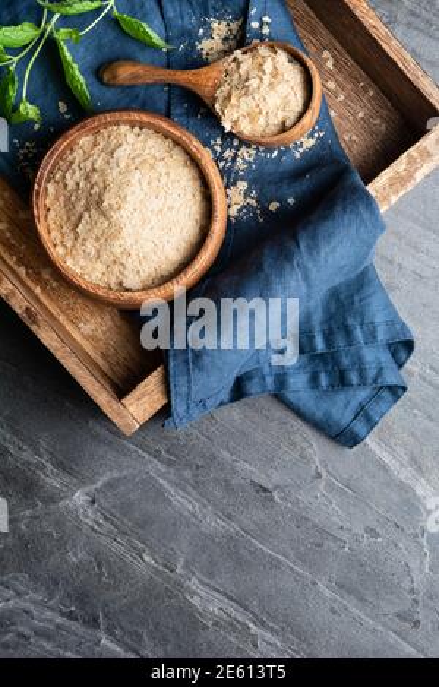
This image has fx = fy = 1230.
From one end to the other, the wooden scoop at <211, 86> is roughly 145 mm.
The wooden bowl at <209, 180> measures 127 mm across.
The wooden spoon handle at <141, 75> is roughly 15 mm across.
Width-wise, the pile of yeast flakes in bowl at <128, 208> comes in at 106 mm.
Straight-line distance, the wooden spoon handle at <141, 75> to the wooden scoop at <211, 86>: 49 mm.
